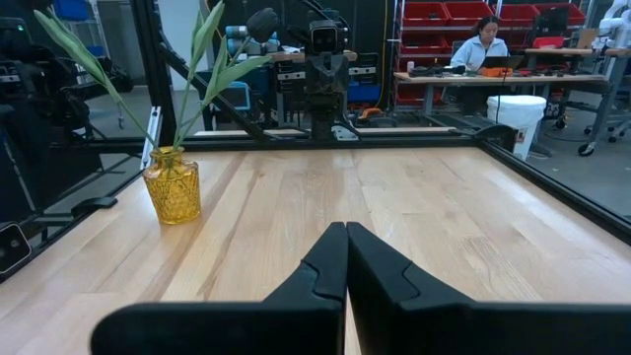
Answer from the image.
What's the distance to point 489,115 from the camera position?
Around 267.9 cm
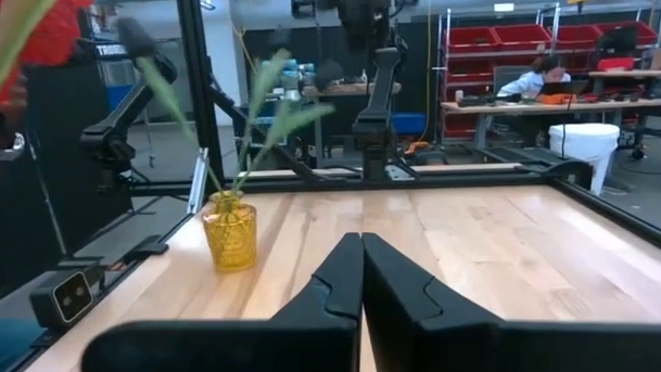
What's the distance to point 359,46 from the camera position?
Around 61.2 cm
